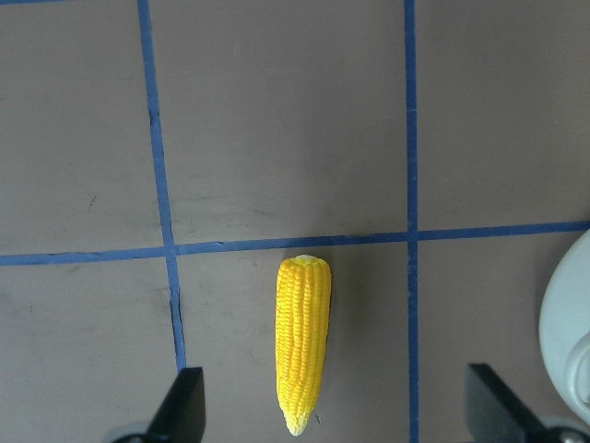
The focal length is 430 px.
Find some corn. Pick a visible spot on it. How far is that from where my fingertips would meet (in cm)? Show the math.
Where the fingertips would meet: at (330, 376), depth ≈ 16.0 cm
Corn: at (304, 281), depth ≈ 38.7 cm
Ahead = object depth - fingertip depth = 38.7 - 16.0 = 22.7 cm
Right of the fingertips ≈ -0.7 cm
Down from the fingertips ≈ -0.4 cm
Distance = √(ahead² + right² + down²) = √(22.7² + (-0.7)² + (-0.4)²) = 22.7 cm
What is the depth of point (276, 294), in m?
0.436
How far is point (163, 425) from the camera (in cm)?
11.2
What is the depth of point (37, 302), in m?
0.430
